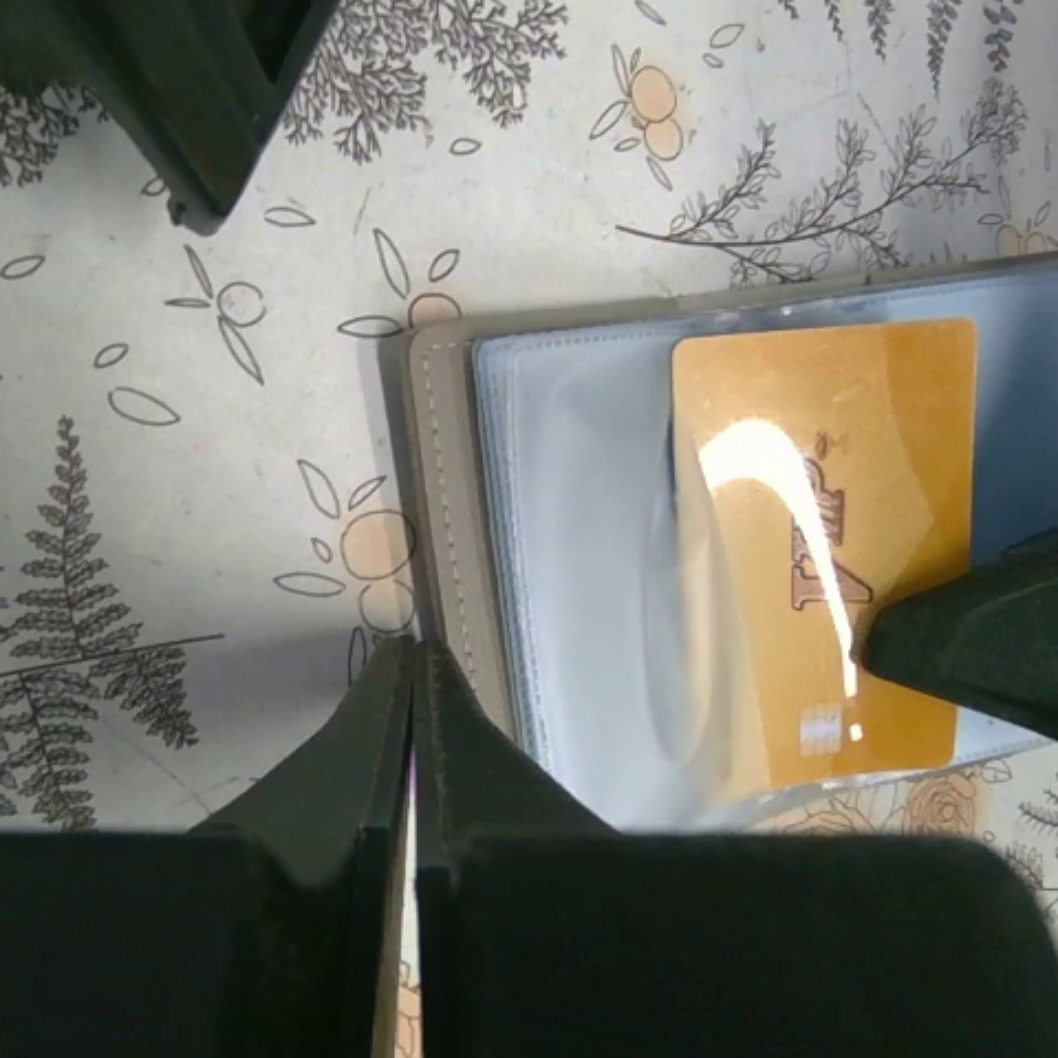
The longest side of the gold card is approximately 0.08 m.
